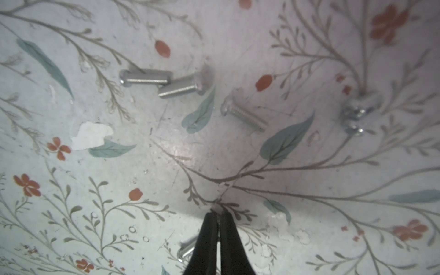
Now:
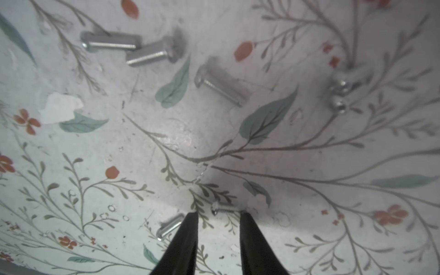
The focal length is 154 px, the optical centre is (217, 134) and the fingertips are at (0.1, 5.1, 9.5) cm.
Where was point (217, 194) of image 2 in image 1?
[238, 213]
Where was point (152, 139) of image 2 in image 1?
[176, 162]
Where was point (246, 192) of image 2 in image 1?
[266, 211]
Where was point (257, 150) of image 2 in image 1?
[277, 170]
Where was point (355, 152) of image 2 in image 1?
[371, 170]
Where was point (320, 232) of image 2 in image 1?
[341, 249]
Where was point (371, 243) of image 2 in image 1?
[393, 260]
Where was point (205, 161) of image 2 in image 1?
[226, 181]
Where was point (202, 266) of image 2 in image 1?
out of view
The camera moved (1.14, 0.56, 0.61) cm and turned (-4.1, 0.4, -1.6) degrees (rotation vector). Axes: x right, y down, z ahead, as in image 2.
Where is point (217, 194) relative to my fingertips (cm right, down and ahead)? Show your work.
Match in image 1: (238, 213)
Lens distortion: small
Corrected for the turn = (238, 213) rotated by (4.1, -0.4, 1.6) degrees = (234, 200)
Disparity in x = 234 - 217 = 17 px
Pixels from centre = 234 - 217 = 17 px
Depth = (focal length × move right - pixels from centre × move ahead) / disparity = (154 × 1.14 - 17 × 0.61) / 17 = (175.56 - 10.37) / 17 = 165.19 / 17 = 9.7 cm
Right of the camera ≈ 0.0 cm
Down from the camera ≈ 3.5 cm
From the fingertips = (right, down, depth) - fingertips = (0.0, 3.5, 9.7) - (0.1, 5.1, 9.5) = (-0.1, -1.6, 0.2) cm
Is that point where the fingertips would close? maybe
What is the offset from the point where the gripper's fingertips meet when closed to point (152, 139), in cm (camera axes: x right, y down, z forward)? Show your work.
Match in image 1: (176, 162)
Lens distortion: small
Corrected for the turn = (176, 162) rotated by (4.1, -0.4, 1.6) degrees = (175, 150)
Disparity in x = 175 - 152 = 23 px
Pixels from centre = 175 - 217 = -42 px
Depth = (focal length × move right - pixels from centre × move ahead) / disparity = (154 × 1.14 - (-42) × 0.61) / 23 = (175.56 - (-25.62)) / 23 = 201.18 / 23 = 8.7 cm
Right of the camera = (x - centre x) × depth / focal length = (152 - 217) × 8.7 / 154 = -3.7 cm
Down from the camera = (y - centre y) × depth / focal length = (139 - 134) × 8.7 / 154 = 0.3 cm
From the fingertips = (right, down, depth) - fingertips = (-3.7, 0.3, 8.7) - (0.1, 5.1, 9.5) = (-3.8, -4.8, -0.8) cm
Is that point where the fingertips would close? no
